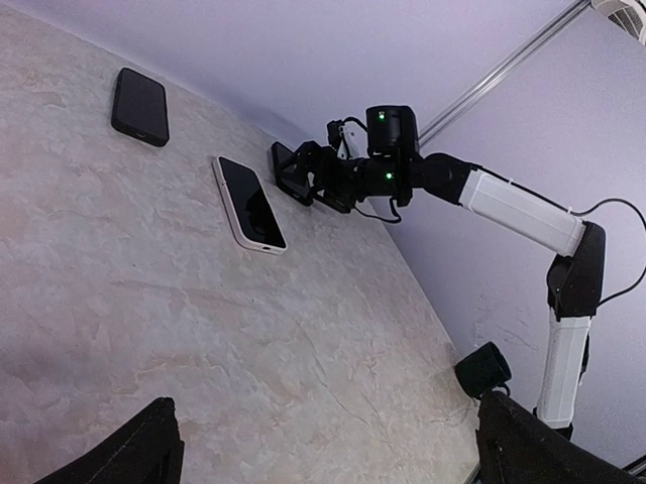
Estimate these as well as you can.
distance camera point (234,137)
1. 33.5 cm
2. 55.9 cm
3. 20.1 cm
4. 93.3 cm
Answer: 2
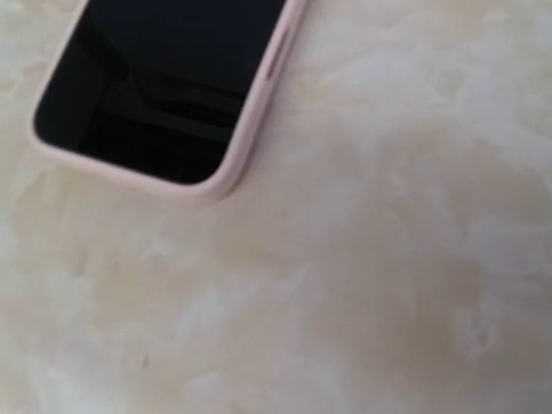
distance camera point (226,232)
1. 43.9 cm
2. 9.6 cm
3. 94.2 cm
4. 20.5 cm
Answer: 4
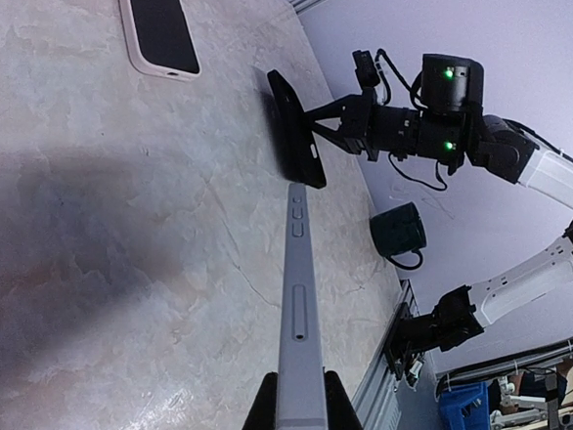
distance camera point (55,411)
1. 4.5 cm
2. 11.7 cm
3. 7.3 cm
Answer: 2
